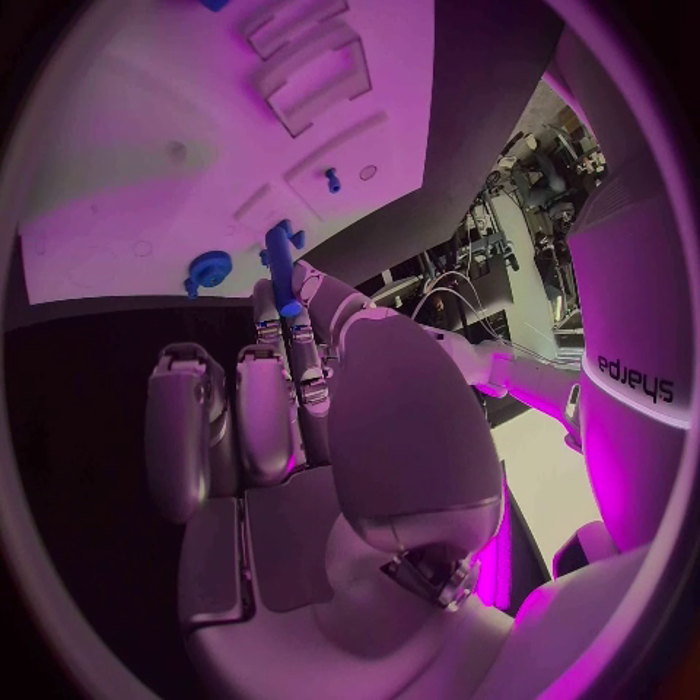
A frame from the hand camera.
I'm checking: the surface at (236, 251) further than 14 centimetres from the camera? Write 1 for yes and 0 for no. 1
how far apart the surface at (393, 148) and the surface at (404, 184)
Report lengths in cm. 8.8 centimetres
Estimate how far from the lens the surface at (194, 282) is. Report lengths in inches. 8.6 inches
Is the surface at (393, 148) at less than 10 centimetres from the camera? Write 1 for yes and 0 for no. 0
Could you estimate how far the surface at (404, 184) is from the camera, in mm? 256 millimetres
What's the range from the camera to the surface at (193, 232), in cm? 16.3 centimetres
